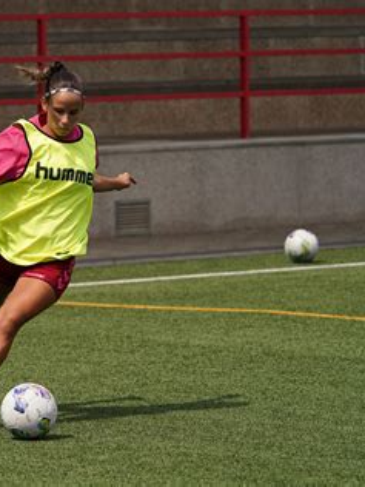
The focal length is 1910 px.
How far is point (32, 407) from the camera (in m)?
9.48
